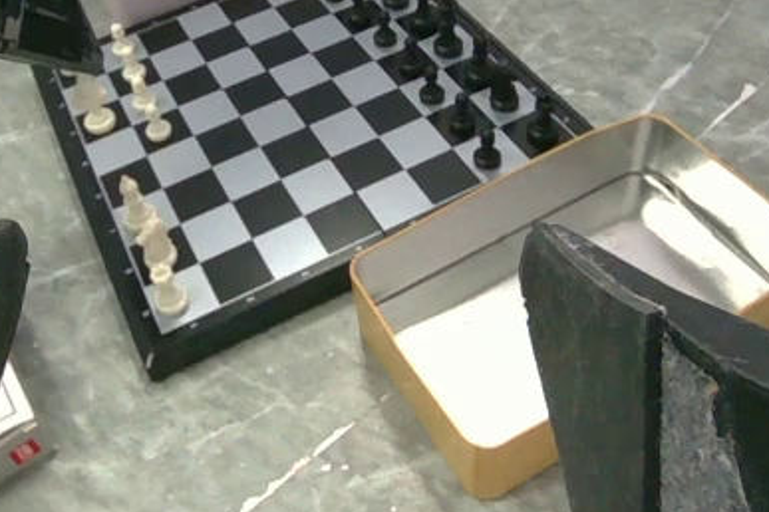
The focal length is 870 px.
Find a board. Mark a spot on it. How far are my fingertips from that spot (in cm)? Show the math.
Where the fingertips would meet: pixel (270, 245), depth ≈ 14.9 cm
Board: pixel (308, 159), depth ≈ 50.9 cm
Forward = object depth - fingertip depth = 50.9 - 14.9 = 36.0 cm
Right of the fingertips ≈ 0.9 cm
Down from the fingertips ≈ -0.5 cm
Distance = √(forward² + right² + down²) = √(36.0² + 0.9² + (-0.5)²) = 36.0 cm
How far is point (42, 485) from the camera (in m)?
0.406
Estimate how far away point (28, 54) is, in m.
0.408
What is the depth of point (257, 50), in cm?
58.8
